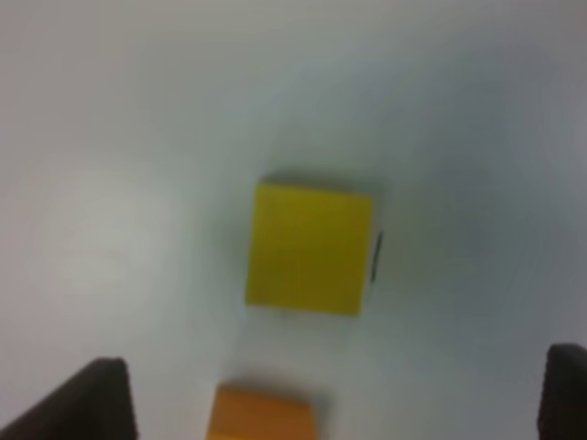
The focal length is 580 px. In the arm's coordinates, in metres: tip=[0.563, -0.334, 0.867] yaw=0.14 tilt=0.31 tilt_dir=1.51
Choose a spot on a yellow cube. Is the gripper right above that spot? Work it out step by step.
Yellow cube: at (309, 249)
Going straight down, the gripper lands at: (306, 308)
Gap right in the image ≈ 0.002 m
Gap up in the image ≈ 0.019 m
Image right, in the arm's axes = (cos(yaw), sin(yaw)) = (cos(0.14), sin(0.14)) = (0.990, 0.140)
Image up, in the arm's axes = (-sin(yaw), cos(yaw)) = (-0.140, 0.990)
Move = gap right * image right + gap up * image up = 0.002 * (0.990, 0.140) + 0.019 * (-0.140, 0.990) = (-0.001, 0.019) m
Target = tip + move = (0.563, -0.334) + (-0.001, 0.019) = (0.562, -0.315) m
Length of the move = sqrt((-0.001)^2 + 0.019^2) = 0.019 m
Lined up (within 0.02 m)? 0.019 < 0.02, so yes
